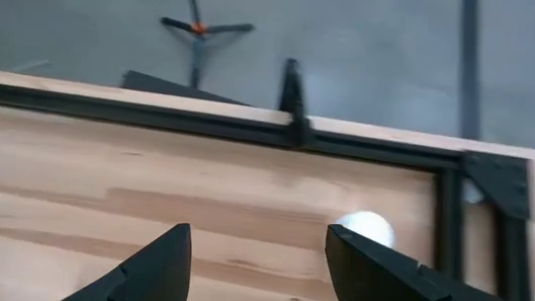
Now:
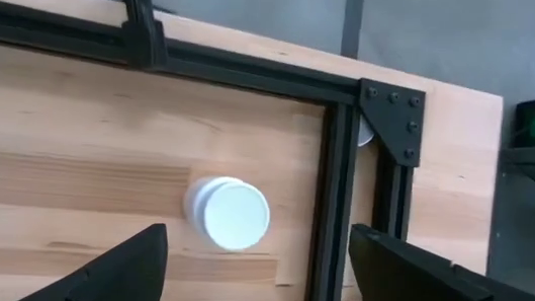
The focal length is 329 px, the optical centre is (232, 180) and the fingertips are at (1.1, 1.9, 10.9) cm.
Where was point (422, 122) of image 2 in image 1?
[528, 183]
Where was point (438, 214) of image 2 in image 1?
out of view
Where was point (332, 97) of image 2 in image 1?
[440, 165]
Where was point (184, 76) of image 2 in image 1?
[325, 153]
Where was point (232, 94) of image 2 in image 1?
[360, 165]
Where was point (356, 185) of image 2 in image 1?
[473, 237]
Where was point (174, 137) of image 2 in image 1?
[316, 193]
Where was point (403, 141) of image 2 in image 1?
[512, 199]
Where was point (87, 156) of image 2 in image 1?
[256, 203]
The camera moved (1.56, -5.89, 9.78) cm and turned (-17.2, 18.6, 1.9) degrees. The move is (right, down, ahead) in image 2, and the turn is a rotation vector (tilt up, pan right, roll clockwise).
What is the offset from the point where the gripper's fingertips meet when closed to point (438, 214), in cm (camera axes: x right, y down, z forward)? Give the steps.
Match in image 1: out of view, so can't triangulate
Estimated depth ≈ 30.1 cm
Right of the camera ≈ 19.0 cm
Down from the camera ≈ 3.1 cm
From the fingertips = (right, down, depth) - fingertips = (19.0, 3.1, 30.1) - (1.1, 1.9, 10.9) = (17.9, 1.2, 19.2) cm
Between the fingers? no
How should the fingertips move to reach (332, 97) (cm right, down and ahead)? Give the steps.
Match in image 1: (440, 165)
Lens distortion: small
Without the rotation = (440, 165) rotated by (17.2, -18.6, -1.9) degrees = (317, 65)
Parallax in y = 65 - 97 = -32 px
Pixels from centre = 65 - 180 = -115 px
Depth = (focal length × move down - pixels from centre × move ahead) / parallax = (329 × (-5.89) - (-115) × 9.78) / (-32) = (-1937.81 - (-1124.7)) / (-32) = -813.11 / (-32) = 25.4 cm
Right of the camera = (x - centre x) × depth / focal length = (332 - 232) × 25.4 / 329 = 7.7 cm
Down from the camera = (y - centre y) × depth / focal length = (97 - 180) × 25.4 / 329 = -6.4 cm
From the fingertips = (right, down, depth) - fingertips = (7.7, -6.4, 25.4) - (1.1, 1.9, 10.9) = (6.6, -8.3, 14.5) cm
Between the fingers? no
